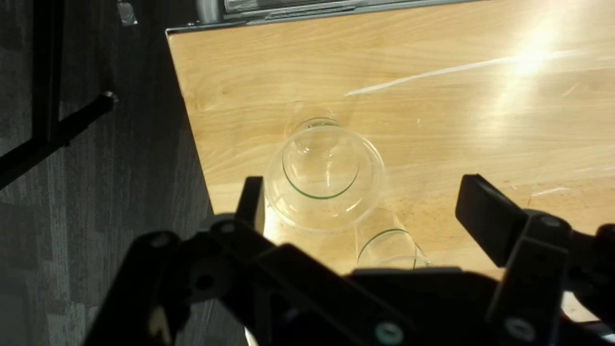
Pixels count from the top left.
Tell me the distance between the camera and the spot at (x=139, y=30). roughly 106.7 cm
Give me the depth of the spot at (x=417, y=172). roughly 37.2 cm
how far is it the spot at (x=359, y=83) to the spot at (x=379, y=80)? roughly 2.0 cm
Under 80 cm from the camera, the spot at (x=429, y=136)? yes
